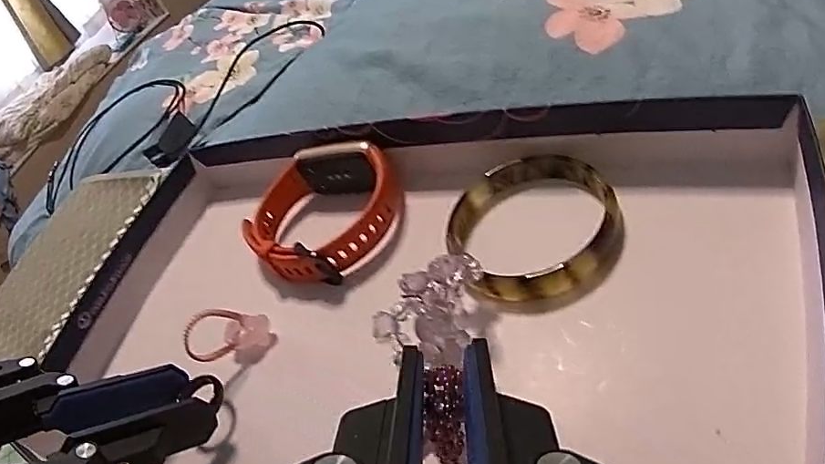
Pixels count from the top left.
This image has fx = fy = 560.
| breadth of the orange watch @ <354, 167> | 0.07 metres |
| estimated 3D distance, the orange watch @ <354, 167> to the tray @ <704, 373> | 0.16 metres |
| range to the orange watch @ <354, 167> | 0.24 metres |
